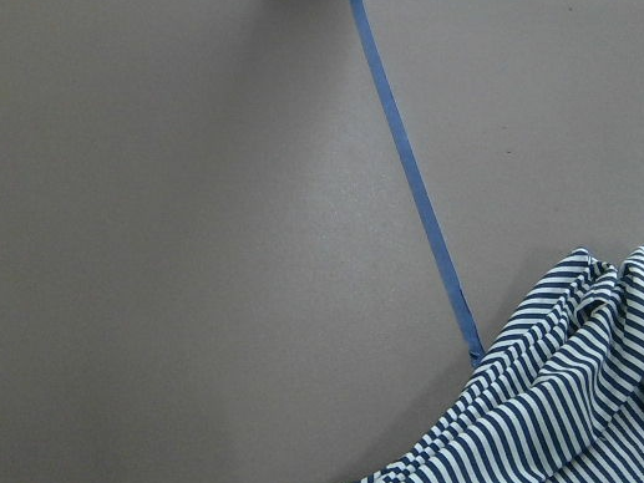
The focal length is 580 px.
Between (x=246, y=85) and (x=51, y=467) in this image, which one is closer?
(x=51, y=467)

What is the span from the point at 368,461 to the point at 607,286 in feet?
0.515

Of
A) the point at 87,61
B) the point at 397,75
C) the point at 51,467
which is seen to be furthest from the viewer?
the point at 397,75

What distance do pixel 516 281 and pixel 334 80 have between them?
18.0 centimetres

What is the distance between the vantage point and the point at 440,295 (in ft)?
1.086

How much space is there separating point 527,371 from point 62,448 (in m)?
0.228

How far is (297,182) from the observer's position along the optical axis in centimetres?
35.1

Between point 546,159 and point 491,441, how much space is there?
210 millimetres

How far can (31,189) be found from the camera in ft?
1.044

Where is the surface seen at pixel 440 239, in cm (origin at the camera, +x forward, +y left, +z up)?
(35.0, -7.2, 0.1)

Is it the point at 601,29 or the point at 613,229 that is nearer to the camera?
the point at 613,229

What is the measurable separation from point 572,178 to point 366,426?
0.745 feet

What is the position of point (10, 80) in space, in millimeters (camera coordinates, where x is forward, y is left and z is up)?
(351, 185, 96)

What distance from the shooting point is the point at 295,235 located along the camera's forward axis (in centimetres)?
33.3

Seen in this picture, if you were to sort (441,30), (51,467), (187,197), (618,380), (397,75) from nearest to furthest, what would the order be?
(51,467) < (618,380) < (187,197) < (397,75) < (441,30)

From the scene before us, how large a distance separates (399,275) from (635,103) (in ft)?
0.839

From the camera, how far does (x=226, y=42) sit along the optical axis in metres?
0.397

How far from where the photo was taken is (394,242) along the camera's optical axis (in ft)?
1.125

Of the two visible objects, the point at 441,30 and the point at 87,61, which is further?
the point at 441,30

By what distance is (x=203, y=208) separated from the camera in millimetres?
331

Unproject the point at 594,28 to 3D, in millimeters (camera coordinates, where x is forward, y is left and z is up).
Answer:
(479, -224, 175)

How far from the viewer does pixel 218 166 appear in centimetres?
34.7

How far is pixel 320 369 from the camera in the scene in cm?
29.6
